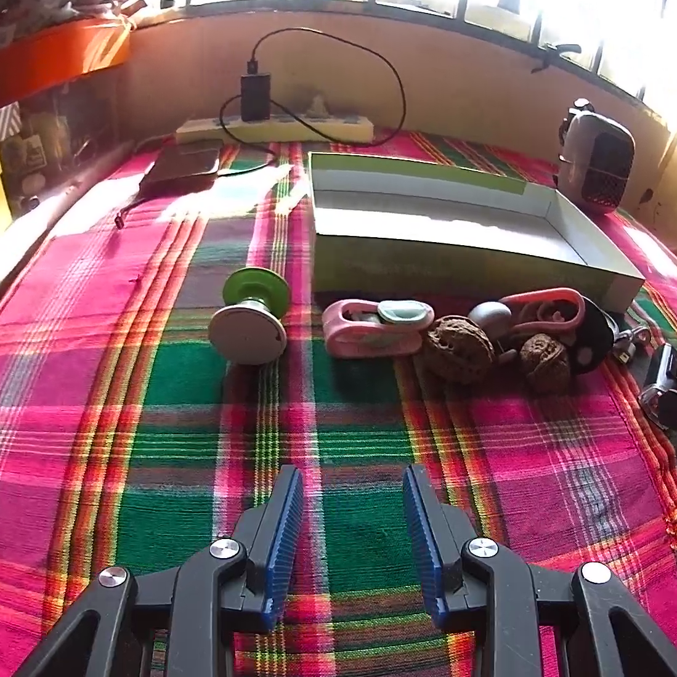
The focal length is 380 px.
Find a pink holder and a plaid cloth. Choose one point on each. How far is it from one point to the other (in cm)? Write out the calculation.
Pink holder: pixel (353, 326), depth ≈ 16.0 cm
Plaid cloth: pixel (93, 437), depth ≈ 13.3 cm
Gap across the image ≈ 12.0 cm
Depth gap = 16.0 − 13.3 = 2.7 cm
Straight-line distance = √(gap across the image² + depth gap²) = √(12.0² + 2.7²) = 12.3 cm
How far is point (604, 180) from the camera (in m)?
0.351
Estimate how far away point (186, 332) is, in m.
0.176
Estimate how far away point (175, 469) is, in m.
0.131
